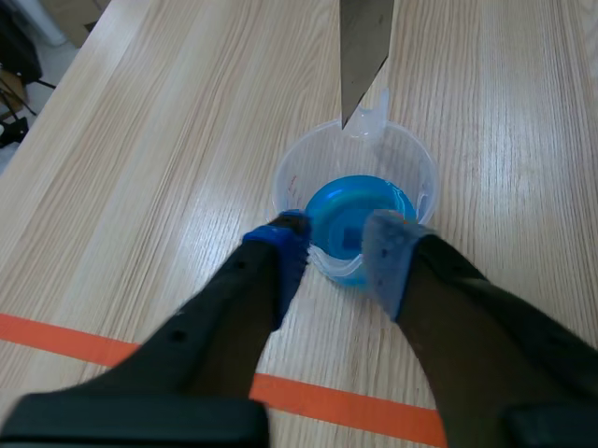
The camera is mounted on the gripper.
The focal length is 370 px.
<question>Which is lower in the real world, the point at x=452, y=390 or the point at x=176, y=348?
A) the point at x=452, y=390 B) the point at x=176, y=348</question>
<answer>A)</answer>
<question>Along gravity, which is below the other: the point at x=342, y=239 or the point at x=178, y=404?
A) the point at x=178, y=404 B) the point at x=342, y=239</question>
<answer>B)</answer>
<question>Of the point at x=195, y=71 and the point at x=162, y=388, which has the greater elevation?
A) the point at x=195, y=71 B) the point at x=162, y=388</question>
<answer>B)</answer>
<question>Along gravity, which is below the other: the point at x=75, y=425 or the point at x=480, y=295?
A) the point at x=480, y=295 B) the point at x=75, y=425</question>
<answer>A)</answer>
